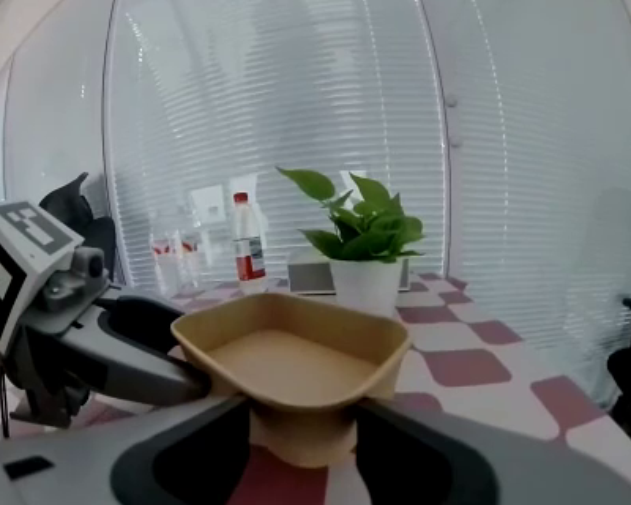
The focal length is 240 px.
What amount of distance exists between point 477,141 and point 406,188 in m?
0.229

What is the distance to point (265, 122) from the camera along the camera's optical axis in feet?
1.975

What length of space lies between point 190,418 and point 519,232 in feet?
2.599

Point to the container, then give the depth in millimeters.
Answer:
(287, 349), 163 millimeters

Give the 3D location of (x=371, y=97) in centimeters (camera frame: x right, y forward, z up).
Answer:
(14.2, 56.1, 40.0)

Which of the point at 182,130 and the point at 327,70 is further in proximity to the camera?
the point at 182,130

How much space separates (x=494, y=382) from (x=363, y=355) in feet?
0.509

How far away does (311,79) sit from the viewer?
56.8cm

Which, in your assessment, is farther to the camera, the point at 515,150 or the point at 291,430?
the point at 515,150

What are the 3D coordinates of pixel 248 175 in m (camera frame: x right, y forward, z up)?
(-0.181, 0.633, 0.212)

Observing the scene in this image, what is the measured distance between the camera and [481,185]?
1.805ft

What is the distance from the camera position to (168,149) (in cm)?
64.2

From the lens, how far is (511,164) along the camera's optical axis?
52.9 cm

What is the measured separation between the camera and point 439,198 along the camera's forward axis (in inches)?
23.04

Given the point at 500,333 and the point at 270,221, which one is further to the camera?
the point at 270,221

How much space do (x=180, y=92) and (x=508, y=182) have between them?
3.137 ft

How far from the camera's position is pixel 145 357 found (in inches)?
4.39

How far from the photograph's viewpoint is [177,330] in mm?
162
